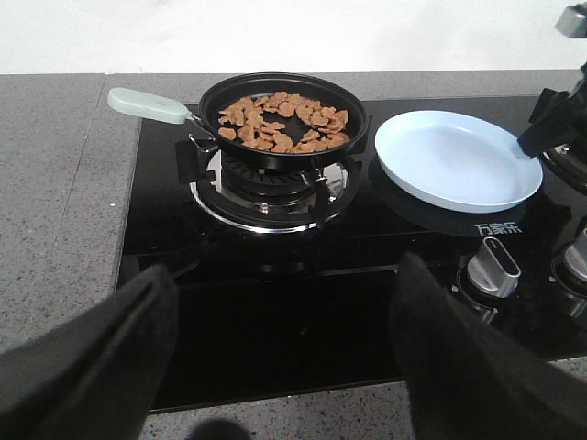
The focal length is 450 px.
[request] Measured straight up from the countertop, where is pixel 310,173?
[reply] 6 cm
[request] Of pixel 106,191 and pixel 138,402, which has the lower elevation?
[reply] pixel 106,191
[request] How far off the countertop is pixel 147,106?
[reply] 12 cm
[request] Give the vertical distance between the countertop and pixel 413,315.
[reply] 22 cm
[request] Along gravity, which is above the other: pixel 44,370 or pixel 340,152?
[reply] pixel 44,370
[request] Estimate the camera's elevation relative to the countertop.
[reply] 31 cm
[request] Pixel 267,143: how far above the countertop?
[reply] 7 cm
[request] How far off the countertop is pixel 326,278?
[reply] 0 cm
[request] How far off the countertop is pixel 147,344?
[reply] 22 cm
